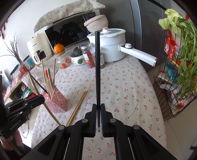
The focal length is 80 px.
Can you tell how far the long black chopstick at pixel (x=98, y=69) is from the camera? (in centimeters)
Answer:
About 9.3cm
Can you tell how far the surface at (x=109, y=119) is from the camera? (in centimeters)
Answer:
About 8.0cm
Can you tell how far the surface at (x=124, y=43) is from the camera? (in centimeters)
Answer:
About 36.5cm
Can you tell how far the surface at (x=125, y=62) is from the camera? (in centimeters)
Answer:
About 41.8cm
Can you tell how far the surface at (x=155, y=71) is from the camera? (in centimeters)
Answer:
About 70.0cm
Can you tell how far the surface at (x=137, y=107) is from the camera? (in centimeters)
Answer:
About 24.0cm
